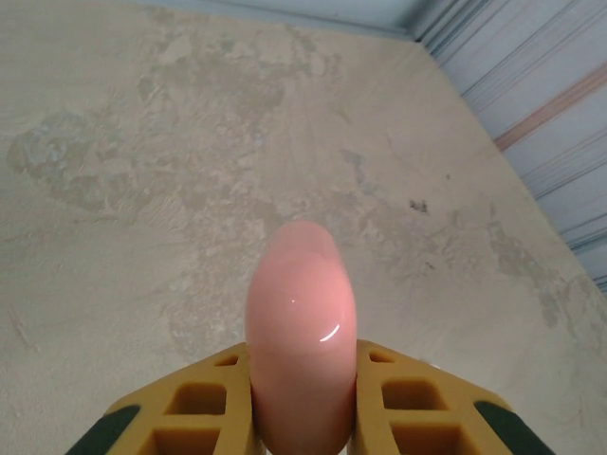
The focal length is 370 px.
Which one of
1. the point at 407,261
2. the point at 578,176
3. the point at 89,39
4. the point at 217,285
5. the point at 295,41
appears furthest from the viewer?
the point at 578,176

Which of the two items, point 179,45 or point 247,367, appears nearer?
point 247,367

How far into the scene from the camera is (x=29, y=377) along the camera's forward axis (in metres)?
0.171

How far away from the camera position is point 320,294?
0.066 metres

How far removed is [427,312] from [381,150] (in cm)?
19.0

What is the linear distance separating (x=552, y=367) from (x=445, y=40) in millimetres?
600

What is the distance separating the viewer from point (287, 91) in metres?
0.385

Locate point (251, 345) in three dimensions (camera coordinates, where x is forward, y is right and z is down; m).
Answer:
(0.067, -0.009, 0.021)

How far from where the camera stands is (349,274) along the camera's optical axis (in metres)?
0.310

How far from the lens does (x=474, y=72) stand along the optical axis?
0.693 meters

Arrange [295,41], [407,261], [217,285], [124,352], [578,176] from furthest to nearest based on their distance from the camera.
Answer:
[578,176] → [295,41] → [407,261] → [217,285] → [124,352]

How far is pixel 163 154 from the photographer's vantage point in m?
0.267

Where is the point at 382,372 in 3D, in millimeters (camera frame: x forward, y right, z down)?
(73, 16, 28)

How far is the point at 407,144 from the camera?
0.470 meters

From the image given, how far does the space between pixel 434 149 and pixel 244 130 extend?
0.295 meters

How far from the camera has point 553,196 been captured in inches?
25.92

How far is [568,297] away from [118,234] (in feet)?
1.882

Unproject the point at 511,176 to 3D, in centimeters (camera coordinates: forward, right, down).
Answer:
(61.0, 34.9, -8.4)

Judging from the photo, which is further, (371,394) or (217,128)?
(217,128)

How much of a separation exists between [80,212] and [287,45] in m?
0.312

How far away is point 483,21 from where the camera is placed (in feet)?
2.168

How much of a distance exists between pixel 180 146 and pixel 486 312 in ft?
1.124

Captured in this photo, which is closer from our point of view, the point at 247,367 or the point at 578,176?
the point at 247,367
